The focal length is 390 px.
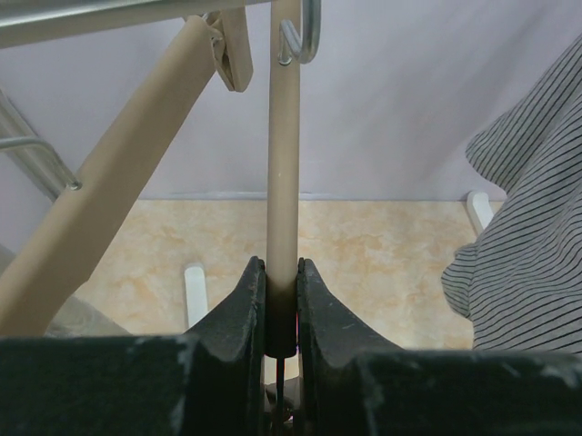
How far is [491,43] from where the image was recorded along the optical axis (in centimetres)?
42.8

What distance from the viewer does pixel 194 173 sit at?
630 mm

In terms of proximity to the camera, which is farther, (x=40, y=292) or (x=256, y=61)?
(x=256, y=61)

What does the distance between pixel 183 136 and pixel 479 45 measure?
1.277 feet

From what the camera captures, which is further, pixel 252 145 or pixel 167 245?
pixel 167 245

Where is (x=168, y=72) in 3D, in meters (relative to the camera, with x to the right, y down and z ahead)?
(-0.061, -0.073, 0.194)

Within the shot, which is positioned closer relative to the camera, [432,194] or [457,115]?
[457,115]

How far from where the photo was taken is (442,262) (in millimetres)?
627

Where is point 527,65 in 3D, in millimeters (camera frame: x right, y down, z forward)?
(273, -176, 453)

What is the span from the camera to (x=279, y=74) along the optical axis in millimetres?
124

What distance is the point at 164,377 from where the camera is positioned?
0.113 ft

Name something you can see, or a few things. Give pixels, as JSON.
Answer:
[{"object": "metal rail", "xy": [29, 24]}, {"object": "hanger", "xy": [283, 173]}]

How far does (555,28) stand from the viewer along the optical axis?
412 millimetres

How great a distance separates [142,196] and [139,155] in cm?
52.2

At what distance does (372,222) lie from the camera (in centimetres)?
66.3

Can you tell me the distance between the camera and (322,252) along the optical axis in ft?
2.075

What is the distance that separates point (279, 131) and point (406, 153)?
498 millimetres

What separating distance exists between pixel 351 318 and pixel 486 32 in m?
0.439
